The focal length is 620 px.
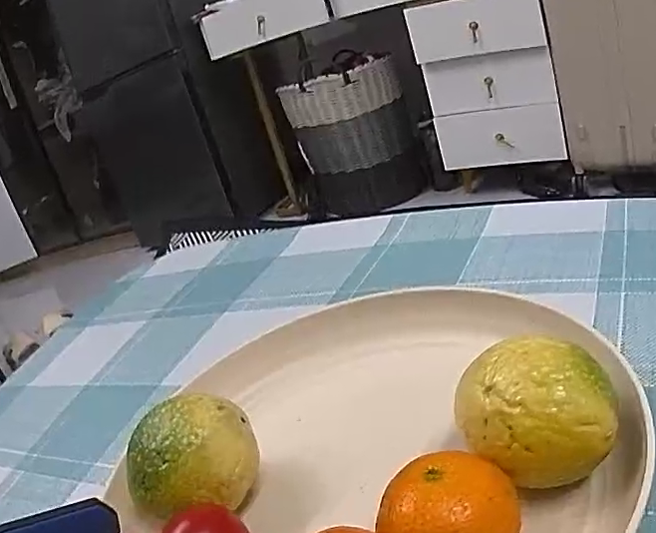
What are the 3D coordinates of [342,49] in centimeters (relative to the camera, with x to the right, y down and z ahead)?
(2.3, -66.0, 177.6)

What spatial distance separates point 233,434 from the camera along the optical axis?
0.21 m

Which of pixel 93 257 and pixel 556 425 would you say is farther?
pixel 93 257

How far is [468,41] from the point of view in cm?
144.8

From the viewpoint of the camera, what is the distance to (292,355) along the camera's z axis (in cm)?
28.0

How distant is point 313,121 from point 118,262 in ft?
3.38

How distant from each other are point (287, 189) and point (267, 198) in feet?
0.31

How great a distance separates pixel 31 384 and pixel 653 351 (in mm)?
426

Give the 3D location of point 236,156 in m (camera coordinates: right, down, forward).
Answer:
(-0.296, -0.359, 1.938)

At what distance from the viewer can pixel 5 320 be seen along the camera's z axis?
228.9cm

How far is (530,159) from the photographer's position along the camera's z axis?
1548 millimetres

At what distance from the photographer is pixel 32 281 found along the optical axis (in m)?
2.68

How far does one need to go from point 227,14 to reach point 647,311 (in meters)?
1.65

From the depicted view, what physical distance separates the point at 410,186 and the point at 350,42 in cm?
47.7

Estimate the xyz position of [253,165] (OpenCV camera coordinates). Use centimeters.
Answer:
(-24.6, -33.6, 198.7)

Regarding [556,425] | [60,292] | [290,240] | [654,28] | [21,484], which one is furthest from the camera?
[60,292]

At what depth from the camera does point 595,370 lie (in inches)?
6.71

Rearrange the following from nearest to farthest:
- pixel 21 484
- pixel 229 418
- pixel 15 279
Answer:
pixel 229 418
pixel 21 484
pixel 15 279

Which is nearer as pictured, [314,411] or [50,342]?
[314,411]

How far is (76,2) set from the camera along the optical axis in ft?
5.92

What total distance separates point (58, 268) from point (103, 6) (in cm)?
131.6

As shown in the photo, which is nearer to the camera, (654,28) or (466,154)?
(654,28)

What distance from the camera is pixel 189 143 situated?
75.13 inches
